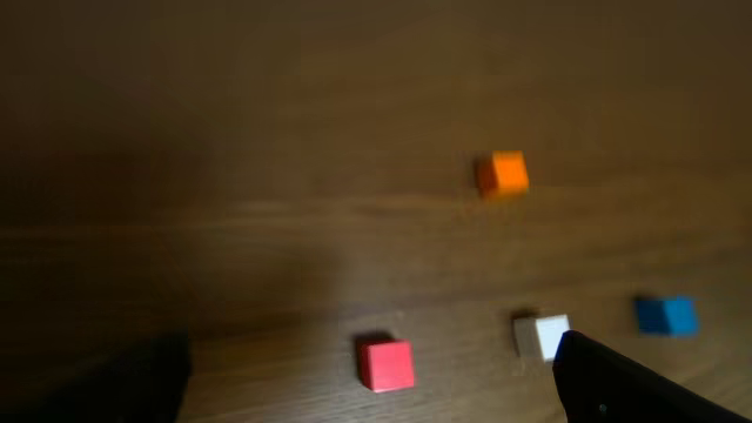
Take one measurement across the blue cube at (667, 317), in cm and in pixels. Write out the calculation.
Physical span: about 2.7 cm
Edge pixels: (667, 299), (667, 335)
Apparent span = 335 - 299 = 36 px
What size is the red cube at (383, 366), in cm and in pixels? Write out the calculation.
Physical span: about 3.3 cm
Edge pixels: (359, 369), (412, 363)
Apparent span = sqrt((412 - 359)^2 + (369 - 363)^2) = 53 px
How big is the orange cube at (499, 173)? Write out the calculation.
Physical span: about 3.7 cm
Edge pixels: (477, 176), (526, 171)
Apparent span = sqrt((526 - 477)^2 + (176 - 171)^2) = 49 px
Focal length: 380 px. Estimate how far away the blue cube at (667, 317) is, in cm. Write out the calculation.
Depth = focal length * physical span / apparent span = 380 * 2.7 / 36 = 28.5 cm
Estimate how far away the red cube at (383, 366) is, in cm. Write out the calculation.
Depth = focal length * physical span / apparent span = 380 * 3.3 / 53 = 23.7 cm
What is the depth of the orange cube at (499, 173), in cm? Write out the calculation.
Depth = focal length * physical span / apparent span = 380 * 3.7 / 49 = 28.7 cm
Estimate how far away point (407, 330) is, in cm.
25.8
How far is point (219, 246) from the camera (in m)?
0.249
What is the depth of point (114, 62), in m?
0.271
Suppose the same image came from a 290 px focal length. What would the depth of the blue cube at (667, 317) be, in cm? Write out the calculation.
Depth = focal length * physical span / apparent span = 290 * 2.7 / 36 = 21.8 cm
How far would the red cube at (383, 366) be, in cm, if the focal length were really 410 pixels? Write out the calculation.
Depth = focal length * physical span / apparent span = 410 * 3.3 / 53 = 25.5 cm
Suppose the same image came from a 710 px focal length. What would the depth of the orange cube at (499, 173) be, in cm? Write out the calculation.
Depth = focal length * physical span / apparent span = 710 * 3.7 / 49 = 53.6 cm
